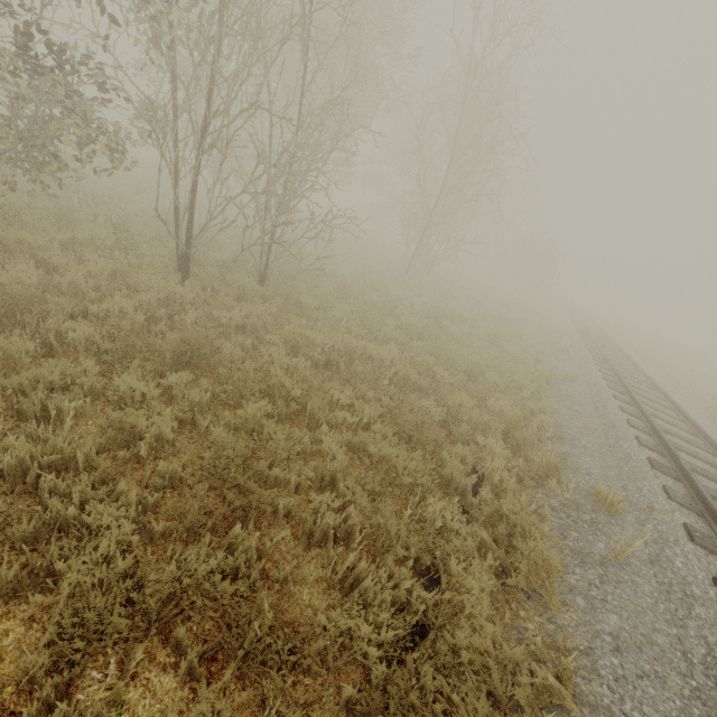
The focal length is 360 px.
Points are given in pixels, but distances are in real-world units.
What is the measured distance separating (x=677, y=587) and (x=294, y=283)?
899 centimetres

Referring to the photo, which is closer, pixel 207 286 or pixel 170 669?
pixel 170 669

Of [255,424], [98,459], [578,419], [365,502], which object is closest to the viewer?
[98,459]

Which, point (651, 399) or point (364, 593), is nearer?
point (364, 593)

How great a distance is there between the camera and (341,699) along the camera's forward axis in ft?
7.72

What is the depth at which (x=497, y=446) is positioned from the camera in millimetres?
5395

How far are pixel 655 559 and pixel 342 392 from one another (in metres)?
4.49

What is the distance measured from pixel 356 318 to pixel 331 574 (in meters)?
6.37

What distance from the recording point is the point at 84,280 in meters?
5.55

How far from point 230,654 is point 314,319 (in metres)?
6.70

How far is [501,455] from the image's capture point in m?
5.32

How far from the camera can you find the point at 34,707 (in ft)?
6.03

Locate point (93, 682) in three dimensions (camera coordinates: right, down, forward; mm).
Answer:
(-1571, 1922, 2125)

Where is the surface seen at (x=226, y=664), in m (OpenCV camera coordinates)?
(-0.89, 2.08, 2.43)

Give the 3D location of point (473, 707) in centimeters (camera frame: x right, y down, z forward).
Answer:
(75, 229, 235)

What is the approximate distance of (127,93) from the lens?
24.4ft

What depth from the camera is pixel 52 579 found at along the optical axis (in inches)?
91.9

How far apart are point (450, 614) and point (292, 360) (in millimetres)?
3788

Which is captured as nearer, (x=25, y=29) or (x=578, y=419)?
(x=25, y=29)

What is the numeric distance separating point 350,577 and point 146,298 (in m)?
5.07

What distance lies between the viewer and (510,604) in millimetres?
3367

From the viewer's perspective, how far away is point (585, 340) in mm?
18203

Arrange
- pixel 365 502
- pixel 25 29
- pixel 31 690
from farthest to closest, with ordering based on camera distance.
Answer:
pixel 25 29 → pixel 365 502 → pixel 31 690
